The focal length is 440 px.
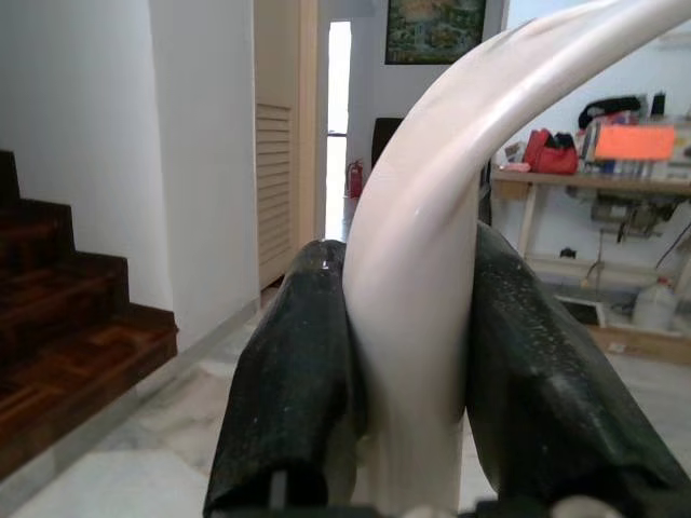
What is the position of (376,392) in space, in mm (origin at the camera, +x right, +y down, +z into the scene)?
(5, 23, 69)

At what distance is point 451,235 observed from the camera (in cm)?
6.0

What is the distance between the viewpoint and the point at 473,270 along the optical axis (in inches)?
2.58

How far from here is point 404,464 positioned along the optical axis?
2.95 inches

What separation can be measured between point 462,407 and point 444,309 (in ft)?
0.079

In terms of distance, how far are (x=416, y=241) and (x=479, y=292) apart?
0.052 ft

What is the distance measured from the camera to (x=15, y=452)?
2.925 feet

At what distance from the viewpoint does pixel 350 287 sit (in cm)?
6.6

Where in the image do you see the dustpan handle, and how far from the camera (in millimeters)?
(432, 248), 59 millimeters

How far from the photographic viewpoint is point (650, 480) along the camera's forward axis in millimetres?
66

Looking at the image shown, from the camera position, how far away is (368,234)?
6.3cm

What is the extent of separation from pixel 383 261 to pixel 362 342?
0.045 ft

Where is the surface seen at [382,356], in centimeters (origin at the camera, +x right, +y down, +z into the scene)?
(0.5, 1.6, 6.6)

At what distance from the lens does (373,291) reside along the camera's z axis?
63 millimetres
